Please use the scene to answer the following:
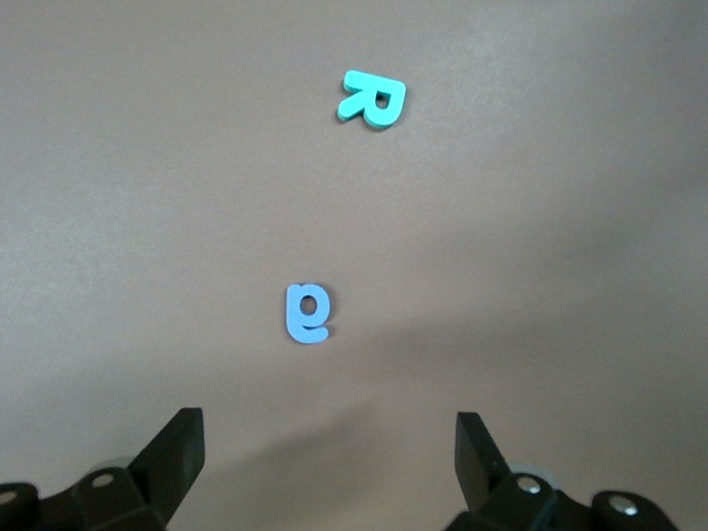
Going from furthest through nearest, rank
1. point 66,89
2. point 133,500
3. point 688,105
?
point 688,105 > point 66,89 > point 133,500

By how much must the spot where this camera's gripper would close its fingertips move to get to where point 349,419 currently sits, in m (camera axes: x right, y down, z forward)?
(0.005, 0.025, 0.085)

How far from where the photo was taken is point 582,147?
249mm

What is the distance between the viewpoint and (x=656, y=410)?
26.4 centimetres

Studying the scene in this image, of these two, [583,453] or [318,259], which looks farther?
[583,453]

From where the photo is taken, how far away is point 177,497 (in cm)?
13.0

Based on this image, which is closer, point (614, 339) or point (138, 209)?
point (138, 209)

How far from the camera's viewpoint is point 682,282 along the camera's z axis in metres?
0.260

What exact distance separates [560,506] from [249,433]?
186 millimetres

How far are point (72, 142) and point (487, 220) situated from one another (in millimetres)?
231

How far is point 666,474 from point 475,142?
23.8 centimetres

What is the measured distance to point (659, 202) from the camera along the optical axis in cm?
25.5

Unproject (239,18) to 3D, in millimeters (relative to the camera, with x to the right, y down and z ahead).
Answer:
(-64, -136, 229)

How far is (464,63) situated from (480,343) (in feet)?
0.527

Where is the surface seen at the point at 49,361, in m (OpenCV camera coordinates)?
(-0.170, 0.050, 0.234)

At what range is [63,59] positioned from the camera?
0.223 meters

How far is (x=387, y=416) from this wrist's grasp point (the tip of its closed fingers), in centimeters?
9.4

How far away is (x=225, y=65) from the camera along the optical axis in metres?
0.230

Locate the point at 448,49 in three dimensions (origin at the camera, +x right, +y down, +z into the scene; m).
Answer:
(0.051, -0.124, 0.239)

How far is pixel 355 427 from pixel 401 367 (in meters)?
0.044

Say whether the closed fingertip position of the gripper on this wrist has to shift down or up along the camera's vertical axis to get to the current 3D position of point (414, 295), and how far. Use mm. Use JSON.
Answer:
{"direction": "up", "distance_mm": 47}

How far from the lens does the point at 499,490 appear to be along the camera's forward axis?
104 mm

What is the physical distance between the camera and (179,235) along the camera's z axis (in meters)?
0.235

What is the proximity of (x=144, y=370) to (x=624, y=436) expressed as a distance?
28.9 centimetres

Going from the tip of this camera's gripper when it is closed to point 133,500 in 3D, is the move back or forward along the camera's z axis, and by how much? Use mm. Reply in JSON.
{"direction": "back", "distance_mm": 62}

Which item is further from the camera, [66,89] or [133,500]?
[66,89]

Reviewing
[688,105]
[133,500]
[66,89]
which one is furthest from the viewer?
[688,105]
